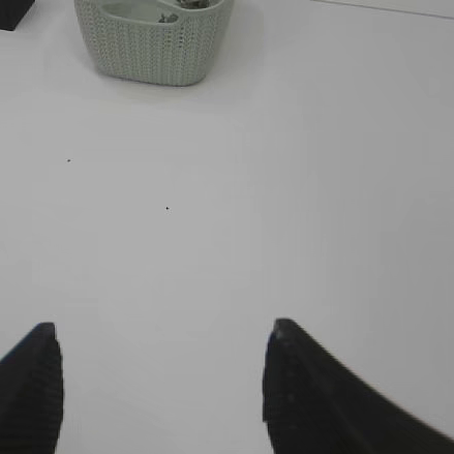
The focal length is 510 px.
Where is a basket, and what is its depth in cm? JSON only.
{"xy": [149, 48], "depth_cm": 48.0}
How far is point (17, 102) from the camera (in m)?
0.501
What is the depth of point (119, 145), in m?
0.469
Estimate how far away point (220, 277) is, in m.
0.383
